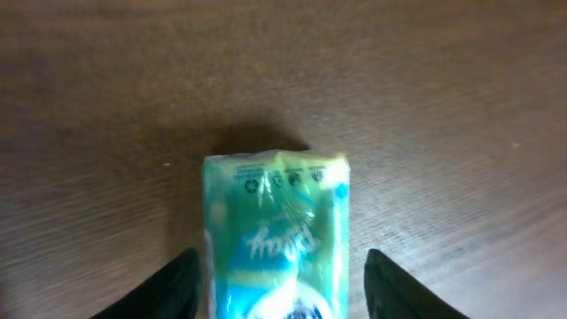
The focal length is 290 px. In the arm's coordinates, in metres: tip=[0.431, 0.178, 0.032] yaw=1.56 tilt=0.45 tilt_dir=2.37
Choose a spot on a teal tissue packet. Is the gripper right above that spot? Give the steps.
Teal tissue packet: pixel (276, 190)
Where the gripper would land: (280, 263)
Offset right in the image ≈ -0.002 m
Offset up in the image ≈ 0.026 m
Image right, in the arm's axes = (cos(yaw), sin(yaw)) = (cos(1.56), sin(1.56)) = (0.011, 1.000)
Image up, in the arm's axes = (-sin(yaw), cos(yaw)) = (-1.000, 0.011)
Move = offset right * image right + offset up * image up = -0.002 * (0.011, 1.000) + 0.026 * (-1.000, 0.011) = (-0.026, -0.002) m
New position = tip + move = (0.431, 0.178) + (-0.026, -0.002) = (0.405, 0.176) m
Distance to move = sqrt((-0.026)^2 + (-0.002)^2) = 0.026 m
Lined up (within 0.02 m)? 0.026 >= 0.02, so no
